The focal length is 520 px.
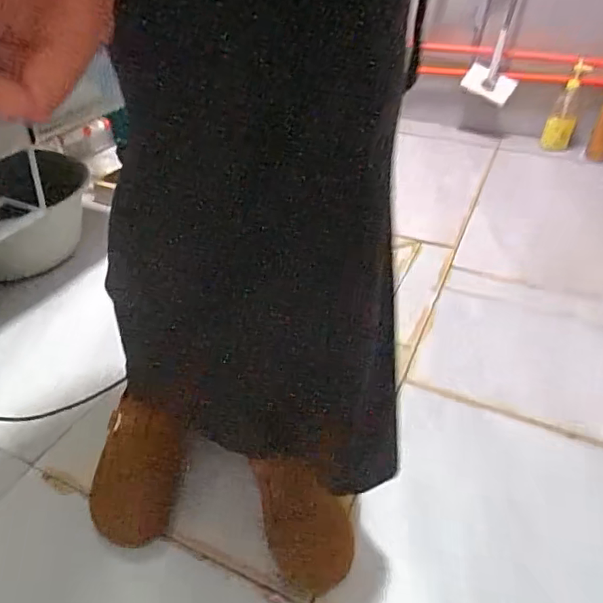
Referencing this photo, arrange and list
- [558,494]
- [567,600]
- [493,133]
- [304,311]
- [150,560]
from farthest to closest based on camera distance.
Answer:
[493,133] > [558,494] > [567,600] > [150,560] > [304,311]

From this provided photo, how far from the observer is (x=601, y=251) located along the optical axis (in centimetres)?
138.8

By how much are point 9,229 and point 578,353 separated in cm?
118.7

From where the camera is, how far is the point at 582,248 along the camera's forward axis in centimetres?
144.0

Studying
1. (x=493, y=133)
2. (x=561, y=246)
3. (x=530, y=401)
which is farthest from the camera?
(x=493, y=133)

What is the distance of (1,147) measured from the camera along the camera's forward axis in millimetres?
747

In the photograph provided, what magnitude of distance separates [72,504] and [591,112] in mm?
1625

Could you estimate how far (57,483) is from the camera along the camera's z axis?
646 mm

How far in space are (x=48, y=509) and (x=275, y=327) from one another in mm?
406

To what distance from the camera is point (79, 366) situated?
0.876m

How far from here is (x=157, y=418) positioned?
2.068ft

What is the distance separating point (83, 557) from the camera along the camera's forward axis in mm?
588

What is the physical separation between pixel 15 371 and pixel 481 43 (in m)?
1.536

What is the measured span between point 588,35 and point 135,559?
160.4 cm

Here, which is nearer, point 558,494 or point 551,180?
point 558,494

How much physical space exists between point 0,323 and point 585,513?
40.94 inches

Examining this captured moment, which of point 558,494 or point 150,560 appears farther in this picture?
point 558,494

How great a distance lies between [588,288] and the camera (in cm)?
134.4

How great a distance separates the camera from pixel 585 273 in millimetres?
1383

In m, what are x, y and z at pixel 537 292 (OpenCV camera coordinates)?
(0.623, -0.023, 1.452)

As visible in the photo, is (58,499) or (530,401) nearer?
(58,499)

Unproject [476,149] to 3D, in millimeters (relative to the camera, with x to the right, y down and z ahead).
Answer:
(537, -471, 1687)

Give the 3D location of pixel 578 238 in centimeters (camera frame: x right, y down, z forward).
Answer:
(73.5, -16.7, 147.0)
